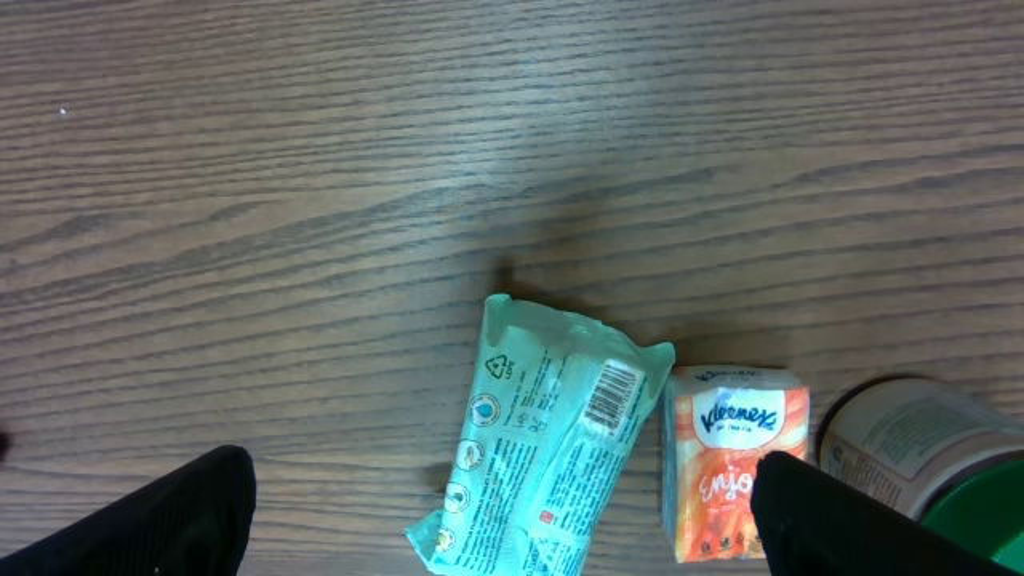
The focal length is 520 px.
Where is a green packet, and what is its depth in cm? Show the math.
Position in the image: (567, 381)
Endpoints: (462, 427), (615, 480)
Size in pixels = sqrt((615 - 462)**2 + (480 - 427)**2) = 162 px
Physical size ~ 6.8 cm
Depth = focal length * physical size / size in pixels = 520 * 6.8 / 162 = 21.8 cm
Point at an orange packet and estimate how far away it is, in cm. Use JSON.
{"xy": [738, 408], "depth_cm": 19.5}
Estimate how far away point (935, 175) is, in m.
0.19
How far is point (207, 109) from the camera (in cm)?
21.2
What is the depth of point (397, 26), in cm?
19.9
